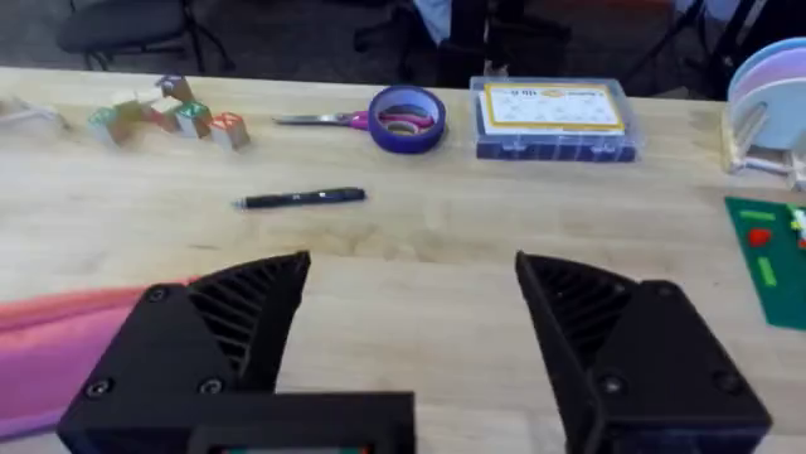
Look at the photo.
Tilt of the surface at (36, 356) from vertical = 27 deg
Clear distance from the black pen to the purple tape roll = 0.074 m
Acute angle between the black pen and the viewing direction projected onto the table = 84 deg
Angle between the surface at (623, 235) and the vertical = 90 deg
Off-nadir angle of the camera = 41 deg
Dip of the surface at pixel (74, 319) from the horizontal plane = 23 deg
